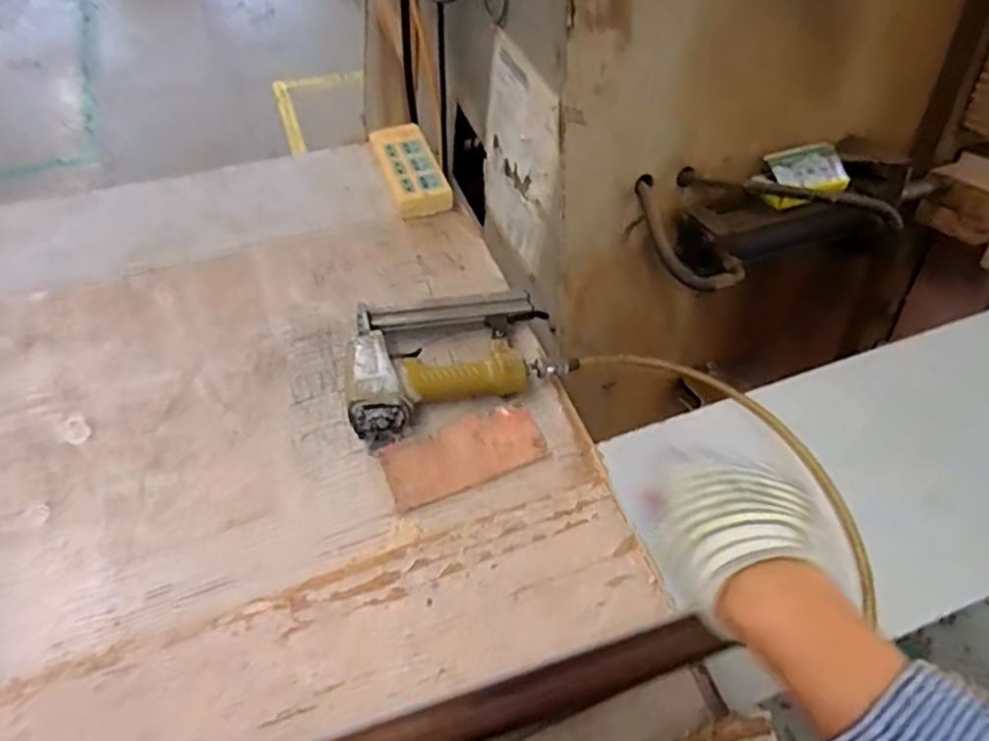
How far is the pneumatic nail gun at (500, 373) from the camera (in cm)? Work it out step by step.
Edges: (345, 392), (549, 316)
Actual span ≈ 24.9 cm
Apparent span = √((549 − 345)² + (392 − 316)²) = 218 px
Focal length ≈ 630 px
Depth = focal length × actual span ÷ apparent span = 630 × 24.9 ÷ 218 = 72.0 cm
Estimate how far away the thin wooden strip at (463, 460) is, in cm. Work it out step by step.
Edges: (388, 484), (536, 425)
Actual span ≈ 17.2 cm
Apparent span = √((536 − 388)² + (484 − 425)²) = 159 px
Depth = focal length × actual span ÷ apparent span = 630 × 17.2 ÷ 159 = 68.2 cm
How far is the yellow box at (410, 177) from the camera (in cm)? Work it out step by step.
Edges: (393, 126), (431, 215)
Actual span ≈ 14.1 cm
Apparent span = √((431 − 393)² + (215 − 126)²) = 97 px
Depth = focal length × actual span ÷ apparent span = 630 × 14.1 ÷ 97 = 91.6 cm
